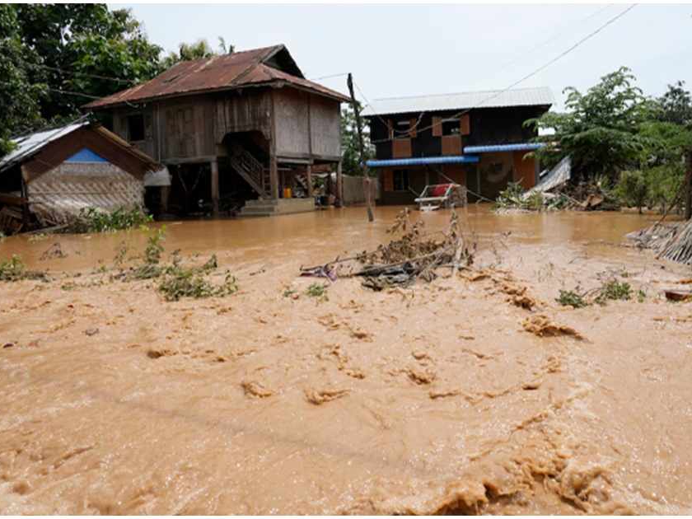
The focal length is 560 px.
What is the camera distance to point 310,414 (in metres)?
2.99

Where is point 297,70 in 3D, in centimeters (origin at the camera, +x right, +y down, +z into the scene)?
(-206, -822, 2457)

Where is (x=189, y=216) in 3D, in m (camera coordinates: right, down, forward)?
(-6.15, -1.71, 22.61)

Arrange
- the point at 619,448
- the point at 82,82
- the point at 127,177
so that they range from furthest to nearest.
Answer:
the point at 82,82 > the point at 127,177 > the point at 619,448

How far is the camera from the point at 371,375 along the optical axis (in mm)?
3480

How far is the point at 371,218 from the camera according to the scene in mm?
16656

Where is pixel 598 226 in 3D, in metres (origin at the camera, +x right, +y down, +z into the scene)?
(5.59, -0.72, 12.06)

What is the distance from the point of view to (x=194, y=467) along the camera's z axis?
2.52 metres

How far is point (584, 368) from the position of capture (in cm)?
331

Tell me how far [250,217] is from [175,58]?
13.5m

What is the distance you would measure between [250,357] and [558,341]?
7.00 ft

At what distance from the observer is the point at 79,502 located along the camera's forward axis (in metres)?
2.33

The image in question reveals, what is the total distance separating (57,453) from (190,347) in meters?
1.49

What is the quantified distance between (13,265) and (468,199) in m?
24.8

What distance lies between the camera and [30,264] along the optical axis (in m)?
9.52

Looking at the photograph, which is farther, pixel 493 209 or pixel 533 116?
pixel 533 116

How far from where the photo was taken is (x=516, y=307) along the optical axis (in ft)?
15.6

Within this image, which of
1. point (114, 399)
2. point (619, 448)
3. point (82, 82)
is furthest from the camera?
point (82, 82)

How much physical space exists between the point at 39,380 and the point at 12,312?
228 centimetres

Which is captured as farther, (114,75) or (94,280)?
(114,75)

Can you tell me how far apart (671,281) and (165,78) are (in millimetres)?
22859

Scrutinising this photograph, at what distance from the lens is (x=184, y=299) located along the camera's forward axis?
573 cm

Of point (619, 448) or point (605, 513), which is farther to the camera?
point (619, 448)
